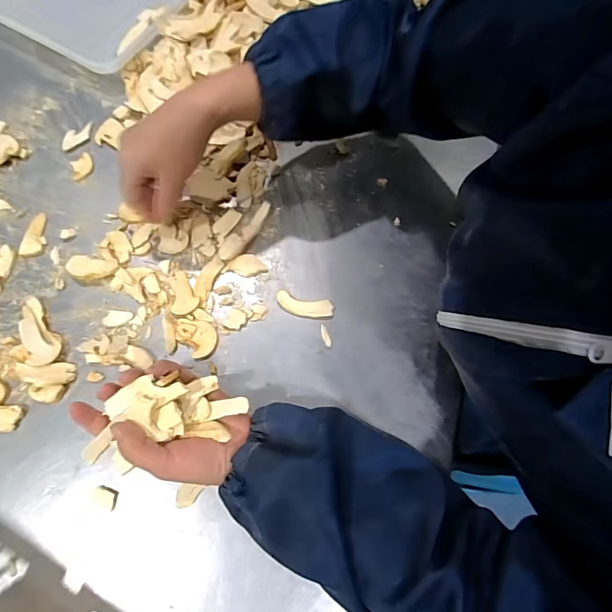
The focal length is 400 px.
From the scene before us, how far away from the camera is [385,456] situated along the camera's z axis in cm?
34.2

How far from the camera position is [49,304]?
404 millimetres

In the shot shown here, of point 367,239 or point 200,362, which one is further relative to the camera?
point 367,239

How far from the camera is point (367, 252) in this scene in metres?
0.44

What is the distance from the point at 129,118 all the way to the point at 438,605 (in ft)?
1.86

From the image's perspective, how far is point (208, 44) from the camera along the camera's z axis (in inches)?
19.46

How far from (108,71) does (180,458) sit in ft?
1.54

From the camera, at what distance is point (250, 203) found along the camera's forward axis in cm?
45.2

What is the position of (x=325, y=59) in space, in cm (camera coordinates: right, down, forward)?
(1.6, -20.5, 33.4)

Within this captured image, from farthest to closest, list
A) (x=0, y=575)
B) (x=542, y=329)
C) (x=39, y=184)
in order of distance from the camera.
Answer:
(x=39, y=184) → (x=0, y=575) → (x=542, y=329)

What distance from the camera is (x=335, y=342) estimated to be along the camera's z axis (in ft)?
1.32

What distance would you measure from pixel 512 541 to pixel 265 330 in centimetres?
25.9

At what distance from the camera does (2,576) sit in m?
0.33

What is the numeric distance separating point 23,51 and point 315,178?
41.6cm

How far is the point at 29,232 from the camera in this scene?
0.42 m

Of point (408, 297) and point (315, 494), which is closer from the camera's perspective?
point (315, 494)

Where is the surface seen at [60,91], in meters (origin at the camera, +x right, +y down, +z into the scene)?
(-0.305, -0.266, 0.500)

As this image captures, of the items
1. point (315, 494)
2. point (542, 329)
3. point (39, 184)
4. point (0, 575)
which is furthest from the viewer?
point (39, 184)

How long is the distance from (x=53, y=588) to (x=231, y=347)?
239 mm

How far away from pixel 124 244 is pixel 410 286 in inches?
12.03

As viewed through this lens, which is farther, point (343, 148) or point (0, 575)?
point (343, 148)

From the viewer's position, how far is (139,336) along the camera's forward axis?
39.6cm

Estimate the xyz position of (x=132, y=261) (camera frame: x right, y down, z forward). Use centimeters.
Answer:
(-18.1, -4.7, 42.1)
